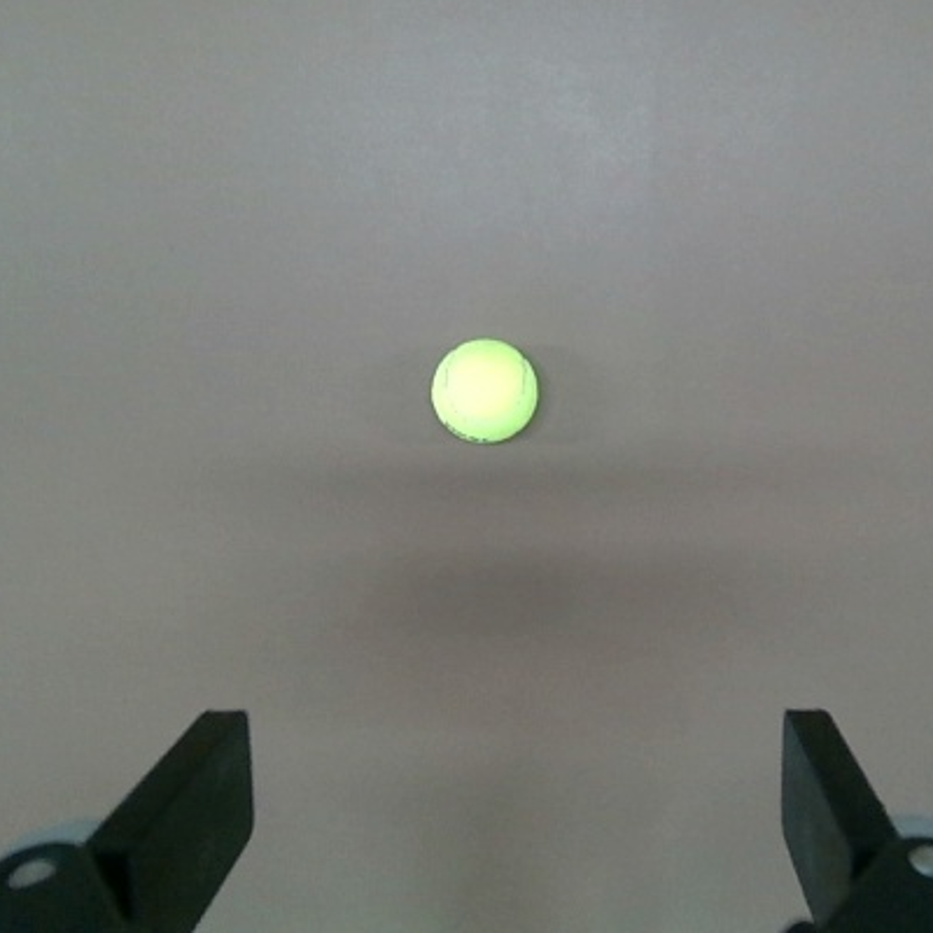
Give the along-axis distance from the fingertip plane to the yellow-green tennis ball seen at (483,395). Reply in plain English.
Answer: Moving straight along its axis, the tool tip reaches the level of the yellow-green tennis ball seen at (483,395) after 39.9 cm.
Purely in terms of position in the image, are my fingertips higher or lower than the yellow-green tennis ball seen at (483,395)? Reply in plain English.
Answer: The fingertips are lower in the image.
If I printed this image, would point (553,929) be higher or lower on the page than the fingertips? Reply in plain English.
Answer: Point (553,929) is lower in the image.
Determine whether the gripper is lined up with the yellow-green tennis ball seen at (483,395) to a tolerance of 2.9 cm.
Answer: No.
